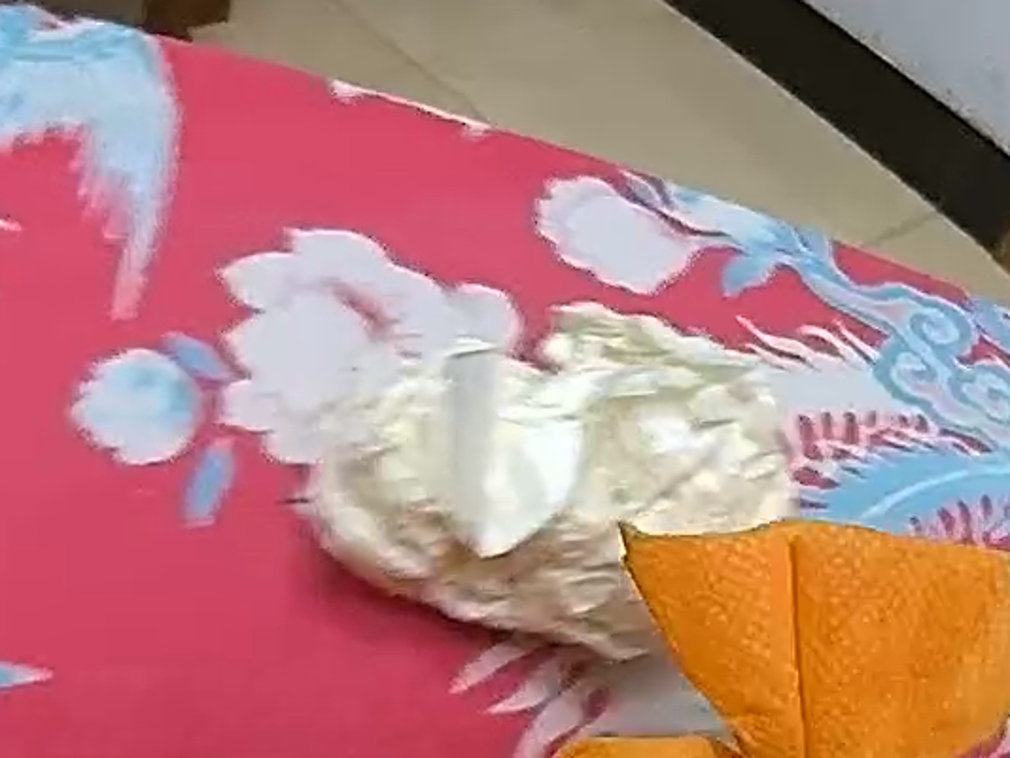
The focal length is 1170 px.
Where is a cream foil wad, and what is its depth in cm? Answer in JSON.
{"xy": [485, 479], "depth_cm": 15.4}
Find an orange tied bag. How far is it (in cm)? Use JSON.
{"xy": [852, 658], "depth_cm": 12.9}
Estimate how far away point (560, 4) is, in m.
1.50
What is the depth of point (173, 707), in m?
0.16
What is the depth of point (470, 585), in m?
0.17
